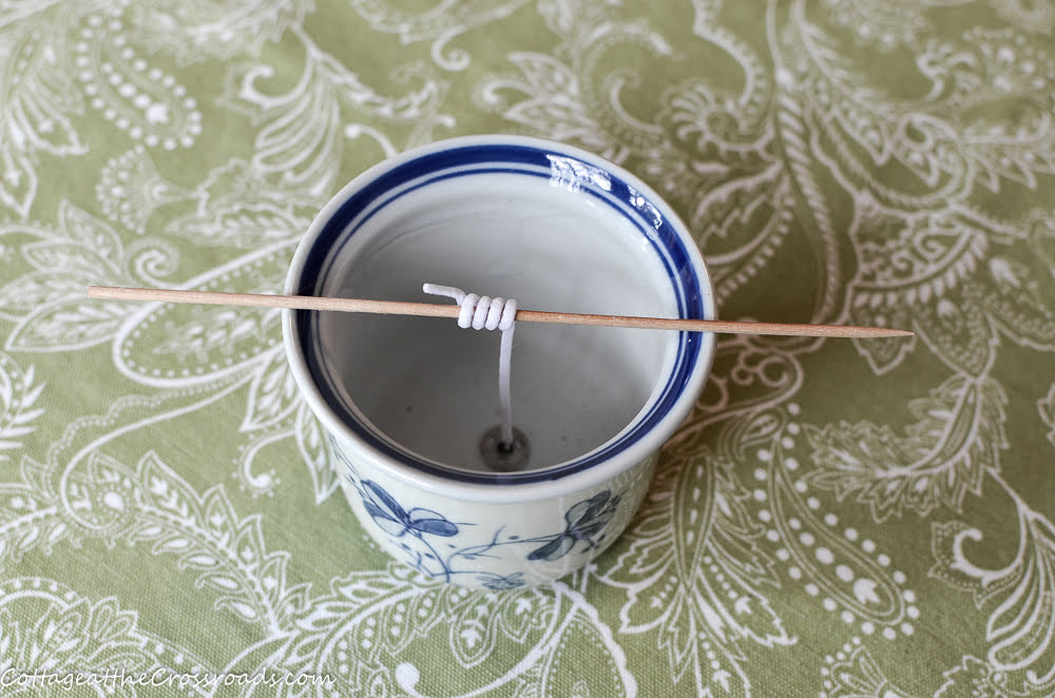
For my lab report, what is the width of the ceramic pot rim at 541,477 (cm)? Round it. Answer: Approximately 10 centimeters.
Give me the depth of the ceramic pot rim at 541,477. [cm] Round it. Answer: Approximately 27 centimeters.
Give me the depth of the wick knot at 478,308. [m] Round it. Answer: Approximately 0.30 meters.
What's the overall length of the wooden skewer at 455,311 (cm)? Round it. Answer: Approximately 19 centimeters.
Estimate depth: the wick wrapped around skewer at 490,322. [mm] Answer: Approximately 300 millimeters.
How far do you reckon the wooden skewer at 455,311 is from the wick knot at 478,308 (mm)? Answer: Approximately 6 millimeters.
